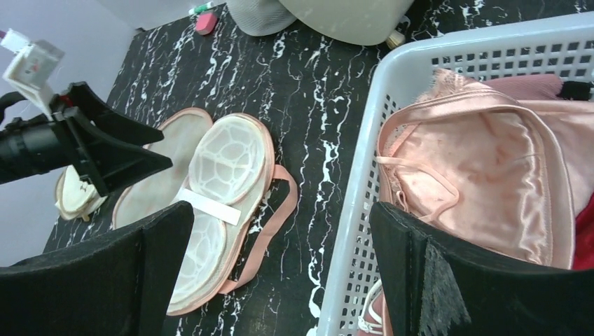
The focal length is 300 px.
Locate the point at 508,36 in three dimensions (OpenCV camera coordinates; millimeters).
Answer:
(179, -114, 255)

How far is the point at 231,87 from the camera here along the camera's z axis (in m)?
0.58

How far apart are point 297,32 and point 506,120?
42.8cm

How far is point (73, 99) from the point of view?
361mm

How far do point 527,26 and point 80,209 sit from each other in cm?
79.0

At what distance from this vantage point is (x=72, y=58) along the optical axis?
0.79m

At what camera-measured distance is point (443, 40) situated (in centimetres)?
28.3

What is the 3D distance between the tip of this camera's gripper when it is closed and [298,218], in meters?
0.27

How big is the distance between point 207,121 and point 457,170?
1.414ft

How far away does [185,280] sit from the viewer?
0.45 m

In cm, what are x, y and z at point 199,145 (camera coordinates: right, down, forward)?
(-16.7, -4.4, 51.6)

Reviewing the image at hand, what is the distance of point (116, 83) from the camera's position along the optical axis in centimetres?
83.6

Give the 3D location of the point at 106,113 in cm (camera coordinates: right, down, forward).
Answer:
(-25.6, -7.7, 40.2)

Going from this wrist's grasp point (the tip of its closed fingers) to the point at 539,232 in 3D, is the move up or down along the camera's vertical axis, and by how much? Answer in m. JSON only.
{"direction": "down", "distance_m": 0.021}

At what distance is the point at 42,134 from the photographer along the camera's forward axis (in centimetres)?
32.5

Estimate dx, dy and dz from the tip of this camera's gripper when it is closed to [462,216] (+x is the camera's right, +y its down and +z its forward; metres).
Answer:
(0.136, 0.018, 0.084)

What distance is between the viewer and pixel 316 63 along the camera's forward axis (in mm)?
495

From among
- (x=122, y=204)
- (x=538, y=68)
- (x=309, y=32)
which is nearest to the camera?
(x=538, y=68)

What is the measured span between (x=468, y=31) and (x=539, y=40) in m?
0.05

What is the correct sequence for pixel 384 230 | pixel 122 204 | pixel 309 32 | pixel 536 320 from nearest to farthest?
pixel 536 320 → pixel 384 230 → pixel 309 32 → pixel 122 204

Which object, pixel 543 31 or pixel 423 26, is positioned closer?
pixel 543 31

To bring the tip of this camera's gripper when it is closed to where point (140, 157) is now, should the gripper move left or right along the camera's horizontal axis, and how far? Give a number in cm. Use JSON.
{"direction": "left", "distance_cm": 17.5}

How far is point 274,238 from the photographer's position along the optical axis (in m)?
0.42

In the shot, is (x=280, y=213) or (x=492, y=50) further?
(x=280, y=213)

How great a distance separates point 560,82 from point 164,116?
25.83 inches

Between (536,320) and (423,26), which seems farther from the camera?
(423,26)

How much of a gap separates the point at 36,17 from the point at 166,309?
0.94m
